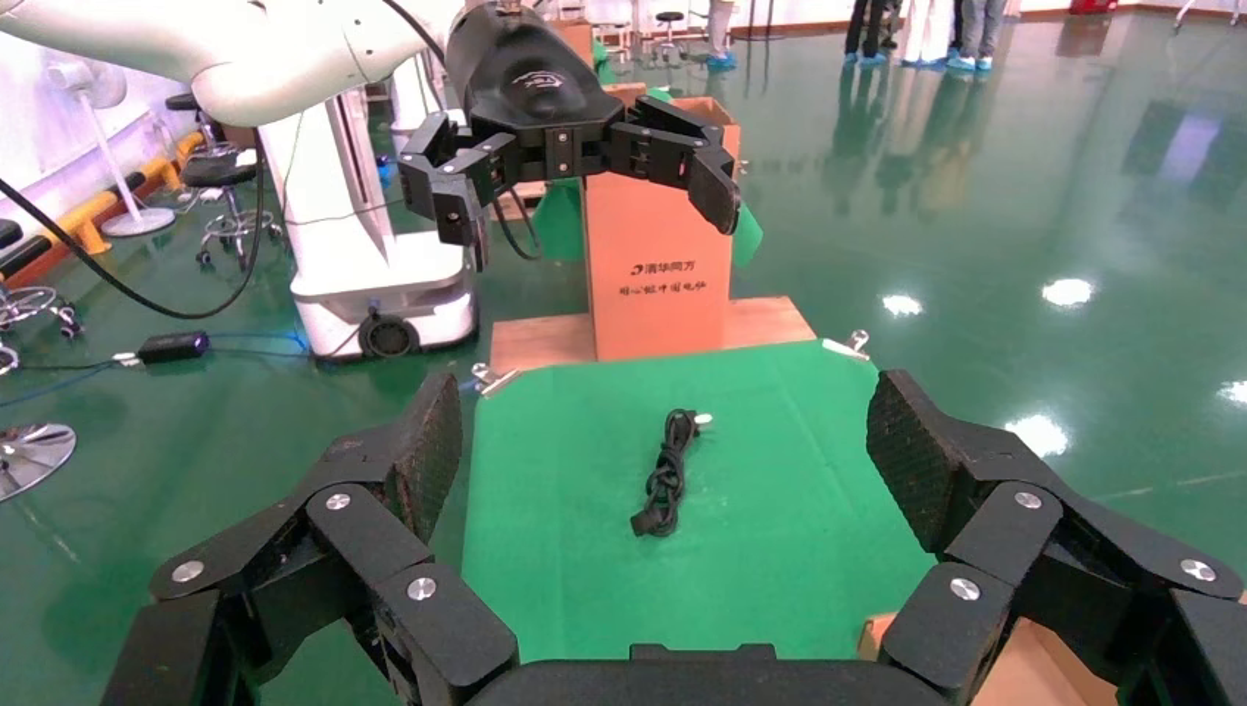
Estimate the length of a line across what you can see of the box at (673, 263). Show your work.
Physical size ≈ 38.4 cm
Endpoints: (589, 267), (730, 262)
Size in the image = sqrt((730 - 589)^2 + (267 - 262)^2) = 141 px
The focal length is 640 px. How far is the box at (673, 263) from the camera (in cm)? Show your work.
Distance from the camera = focal length * physical size / size in the image = 640 * 38.4 / 141 = 174.3 cm
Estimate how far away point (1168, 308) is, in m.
2.101
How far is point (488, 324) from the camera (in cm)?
227.5
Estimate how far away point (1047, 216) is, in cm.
268.6
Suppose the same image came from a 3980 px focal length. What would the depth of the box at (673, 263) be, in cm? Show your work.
Distance from the camera = focal length * physical size / size in the image = 3980 * 38.4 / 141 = 1083.9 cm
